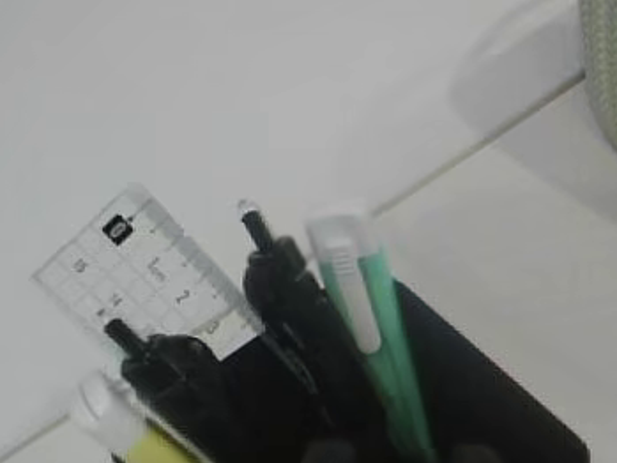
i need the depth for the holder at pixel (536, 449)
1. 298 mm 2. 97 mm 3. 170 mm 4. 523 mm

3

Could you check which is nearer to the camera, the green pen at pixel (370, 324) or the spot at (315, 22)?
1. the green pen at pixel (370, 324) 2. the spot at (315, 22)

1

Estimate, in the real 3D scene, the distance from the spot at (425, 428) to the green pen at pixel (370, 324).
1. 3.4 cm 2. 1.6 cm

1

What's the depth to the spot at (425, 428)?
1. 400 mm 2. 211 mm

2

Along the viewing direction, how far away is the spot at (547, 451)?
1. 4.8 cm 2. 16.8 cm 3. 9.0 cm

2

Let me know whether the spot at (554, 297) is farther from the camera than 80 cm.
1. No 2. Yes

1

